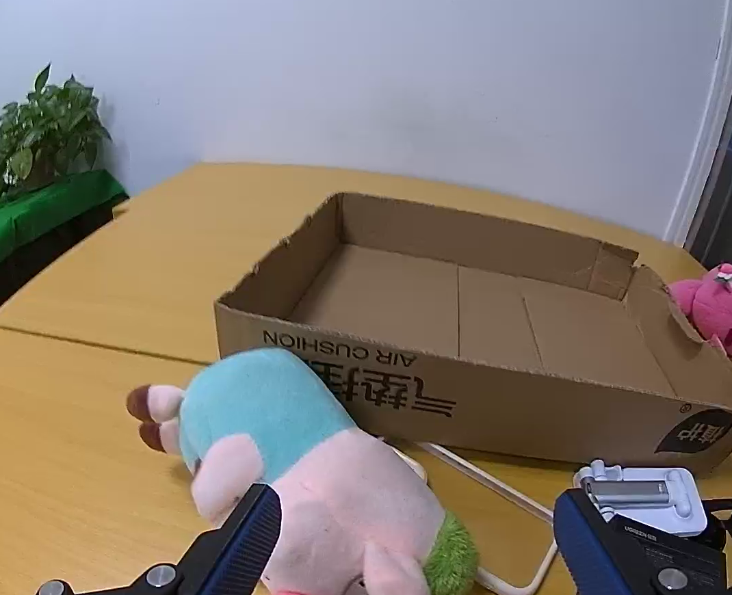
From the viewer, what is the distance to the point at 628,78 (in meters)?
0.708

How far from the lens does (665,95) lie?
703mm

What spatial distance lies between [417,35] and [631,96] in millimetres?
475

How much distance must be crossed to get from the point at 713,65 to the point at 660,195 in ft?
1.244

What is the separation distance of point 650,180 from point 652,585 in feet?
3.408

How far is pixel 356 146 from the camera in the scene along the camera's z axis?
0.921 meters

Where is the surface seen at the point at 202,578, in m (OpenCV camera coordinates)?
(-0.035, 0.054, 0.068)

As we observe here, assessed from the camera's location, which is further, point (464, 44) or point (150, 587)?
point (464, 44)

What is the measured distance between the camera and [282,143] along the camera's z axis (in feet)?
3.087

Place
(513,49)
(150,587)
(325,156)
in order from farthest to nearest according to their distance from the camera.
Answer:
1. (325,156)
2. (513,49)
3. (150,587)

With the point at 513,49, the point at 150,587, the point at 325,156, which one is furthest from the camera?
the point at 325,156

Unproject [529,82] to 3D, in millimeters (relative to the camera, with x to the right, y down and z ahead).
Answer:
(324, -471, 773)

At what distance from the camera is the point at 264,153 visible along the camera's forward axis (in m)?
0.956

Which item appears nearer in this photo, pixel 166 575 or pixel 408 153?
pixel 166 575

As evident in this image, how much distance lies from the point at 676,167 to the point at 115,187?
145.0 centimetres

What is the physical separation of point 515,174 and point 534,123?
0.128m

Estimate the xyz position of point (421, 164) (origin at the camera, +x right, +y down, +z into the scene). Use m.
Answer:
(0.116, -0.301, 0.919)

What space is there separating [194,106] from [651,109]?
1051 mm

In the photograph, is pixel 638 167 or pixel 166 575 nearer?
pixel 166 575

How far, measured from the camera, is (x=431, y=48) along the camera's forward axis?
0.777m

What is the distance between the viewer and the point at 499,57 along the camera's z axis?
29.80 inches

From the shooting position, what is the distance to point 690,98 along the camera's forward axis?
687mm

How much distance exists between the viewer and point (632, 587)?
0.056 m
